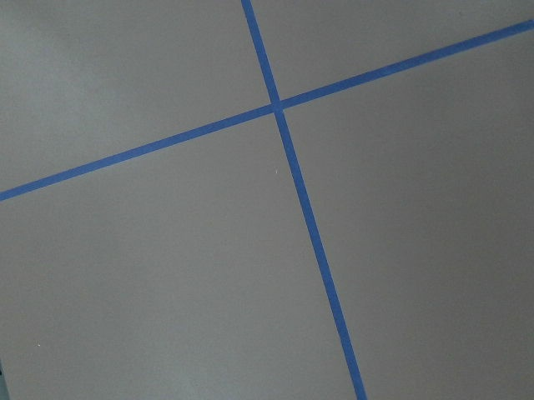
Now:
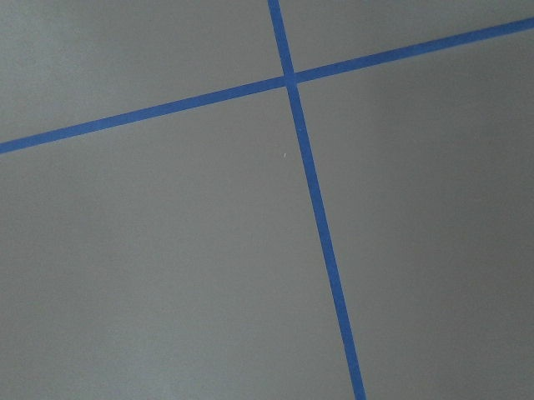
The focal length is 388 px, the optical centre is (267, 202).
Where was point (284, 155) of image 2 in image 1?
[275, 172]
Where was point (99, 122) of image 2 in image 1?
[120, 155]
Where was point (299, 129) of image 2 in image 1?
[288, 148]
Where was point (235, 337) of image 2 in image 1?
[244, 334]
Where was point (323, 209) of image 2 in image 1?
[313, 217]
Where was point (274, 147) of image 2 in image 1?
[267, 165]
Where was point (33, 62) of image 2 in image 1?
[65, 110]
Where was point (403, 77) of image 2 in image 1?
[375, 96]
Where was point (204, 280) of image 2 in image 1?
[213, 285]
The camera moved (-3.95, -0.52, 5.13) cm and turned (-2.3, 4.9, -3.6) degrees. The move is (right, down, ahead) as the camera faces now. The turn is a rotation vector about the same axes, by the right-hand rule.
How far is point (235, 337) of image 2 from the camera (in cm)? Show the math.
In image 1: (244, 334)
Lens distortion: small
Corrected for the turn = (244, 334) rotated by (2.3, -4.9, 3.6) degrees = (203, 315)
Disparity in x = 203 - 235 = -32 px
Pixels from centre = 203 - 267 = -64 px
Depth = (focal length × move right - pixels from centre × move ahead) / disparity = (388 × (-3.95) - (-64) × 5.13) / (-32) = (-1532.6 - (-328.32)) / (-32) = -1204.28 / (-32) = 37.6 cm
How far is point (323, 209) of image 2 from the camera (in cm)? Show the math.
In image 1: (313, 217)
Lens distortion: small
Corrected for the turn = (313, 217) rotated by (2.3, -4.9, 3.6) degrees = (279, 203)
Disparity in x = 279 - 323 = -44 px
Pixels from centre = 279 - 267 = 12 px
Depth = (focal length × move right - pixels from centre × move ahead) / disparity = (388 × (-3.95) - 12 × 5.13) / (-44) = (-1532.6 - 61.56) / (-44) = -1594.16 / (-44) = 36.2 cm
